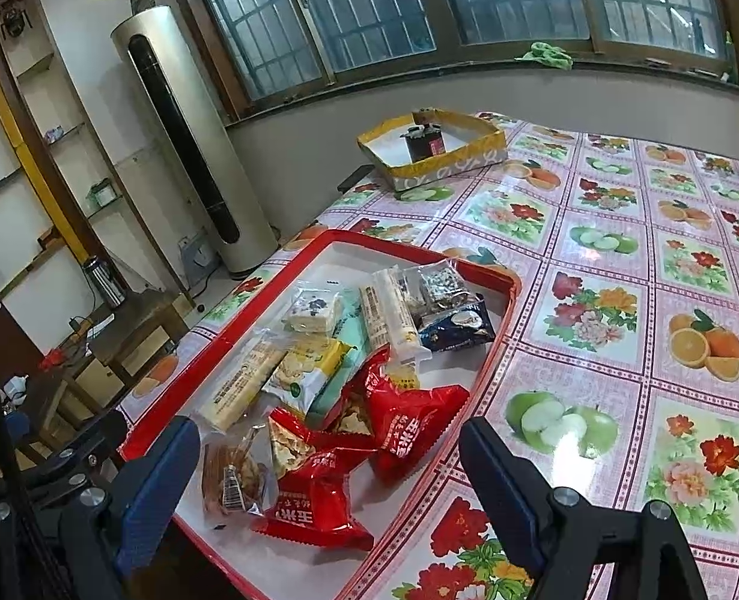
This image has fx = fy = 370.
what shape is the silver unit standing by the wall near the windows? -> a tall, rounded column
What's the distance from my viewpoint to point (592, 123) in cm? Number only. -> 104.7
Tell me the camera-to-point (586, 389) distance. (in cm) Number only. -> 23.6
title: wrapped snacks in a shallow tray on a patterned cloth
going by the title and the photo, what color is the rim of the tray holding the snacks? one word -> red
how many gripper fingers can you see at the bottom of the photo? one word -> two
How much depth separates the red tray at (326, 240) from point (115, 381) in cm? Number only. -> 101.5
